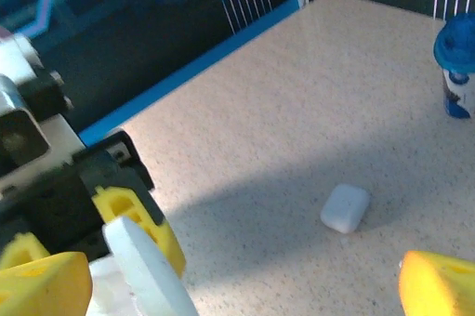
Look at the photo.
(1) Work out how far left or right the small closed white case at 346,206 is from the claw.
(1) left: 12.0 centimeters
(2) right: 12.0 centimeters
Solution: (2)
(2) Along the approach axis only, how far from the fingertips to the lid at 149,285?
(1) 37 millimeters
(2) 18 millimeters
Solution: (2)
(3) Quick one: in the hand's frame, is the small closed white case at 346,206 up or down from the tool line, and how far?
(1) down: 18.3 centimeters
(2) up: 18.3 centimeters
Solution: (1)
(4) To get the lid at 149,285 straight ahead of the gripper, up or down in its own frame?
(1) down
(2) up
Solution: (1)
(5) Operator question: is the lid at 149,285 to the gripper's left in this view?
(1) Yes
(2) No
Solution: (1)
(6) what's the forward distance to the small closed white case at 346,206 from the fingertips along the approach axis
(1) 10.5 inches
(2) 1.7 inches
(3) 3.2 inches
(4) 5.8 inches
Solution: (1)
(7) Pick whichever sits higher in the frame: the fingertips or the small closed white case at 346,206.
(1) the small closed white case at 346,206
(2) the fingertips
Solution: (1)
